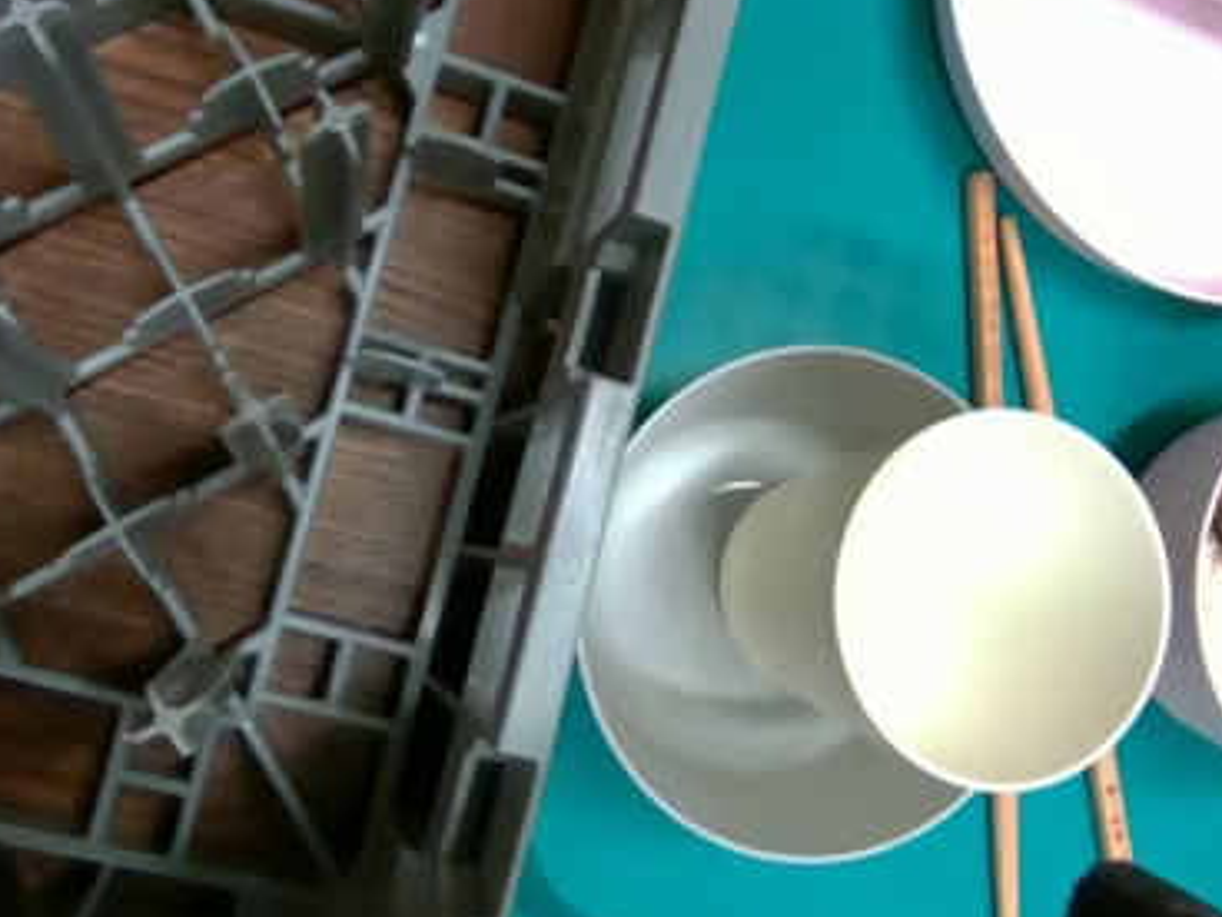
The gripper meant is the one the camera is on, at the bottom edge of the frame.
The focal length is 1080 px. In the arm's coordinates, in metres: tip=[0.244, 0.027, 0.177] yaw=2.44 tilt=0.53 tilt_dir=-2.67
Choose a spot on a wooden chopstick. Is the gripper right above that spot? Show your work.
Wooden chopstick: at (1114, 822)
Spot straight below the gripper: (390, 680)
Offset right in the image ≈ 0.212 m
Offset up in the image ≈ -0.046 m
Image right, in the arm's axes = (cos(yaw), sin(yaw)) = (cos(2.44), sin(2.44)) = (-0.764, 0.645)
Image up, in the arm's axes = (-sin(yaw), cos(yaw)) = (-0.645, -0.764)
Move = offset right × image right + offset up × image up = 0.212 × (-0.764, 0.645) + (-0.046) × (-0.645, -0.764) = (-0.132, 0.172) m
Goal = tip + move = (0.244, 0.027) + (-0.132, 0.172) = (0.112, 0.199) m
Length of the move = √((-0.132)² + 0.172²) = 0.217 m
Lined up (within 0.02 m)? 0.217 ≥ 0.02, so no
